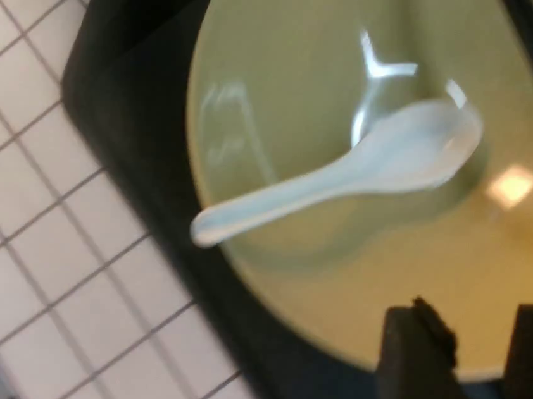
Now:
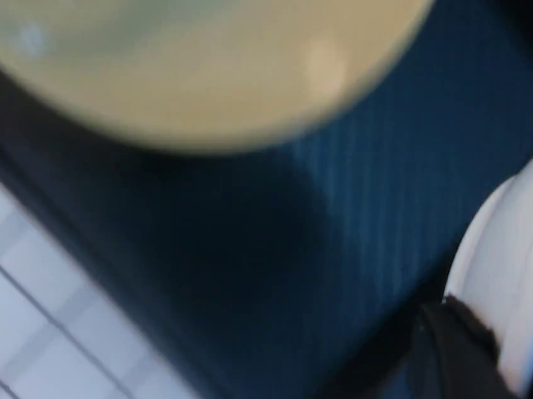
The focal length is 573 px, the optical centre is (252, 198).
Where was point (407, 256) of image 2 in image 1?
out of view
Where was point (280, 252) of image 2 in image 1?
out of view
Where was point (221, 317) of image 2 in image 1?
out of view
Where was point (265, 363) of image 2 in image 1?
out of view
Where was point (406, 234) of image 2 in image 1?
out of view
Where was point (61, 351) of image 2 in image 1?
out of view
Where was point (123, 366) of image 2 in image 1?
out of view
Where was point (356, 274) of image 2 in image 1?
out of view
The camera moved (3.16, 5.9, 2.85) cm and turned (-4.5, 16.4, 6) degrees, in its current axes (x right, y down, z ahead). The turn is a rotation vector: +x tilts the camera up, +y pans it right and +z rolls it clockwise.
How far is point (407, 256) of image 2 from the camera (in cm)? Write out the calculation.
Match in image 1: out of view, so can't triangulate
Depth ≈ 31.6 cm
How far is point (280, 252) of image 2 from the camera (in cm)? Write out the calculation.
Match in image 1: out of view, so can't triangulate
Depth ≈ 30.4 cm
